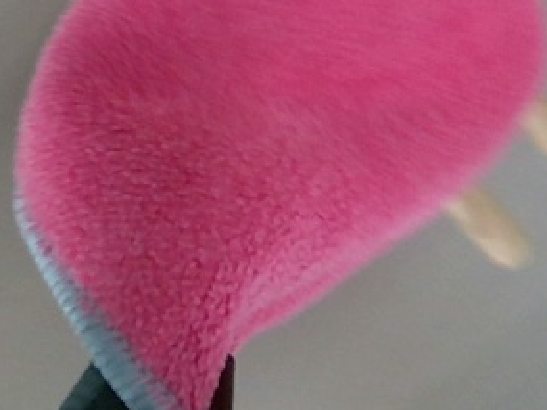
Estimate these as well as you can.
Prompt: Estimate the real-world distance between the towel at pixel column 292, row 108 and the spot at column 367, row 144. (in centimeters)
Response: approx. 2.1 centimeters

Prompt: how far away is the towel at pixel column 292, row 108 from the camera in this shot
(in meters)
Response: approx. 0.176 meters

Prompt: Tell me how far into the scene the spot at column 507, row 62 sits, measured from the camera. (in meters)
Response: approx. 0.231 meters

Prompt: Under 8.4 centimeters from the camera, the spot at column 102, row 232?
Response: no

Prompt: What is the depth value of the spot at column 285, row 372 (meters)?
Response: approx. 0.443 meters

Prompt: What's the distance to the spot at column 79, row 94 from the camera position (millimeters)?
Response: approx. 151 millimeters

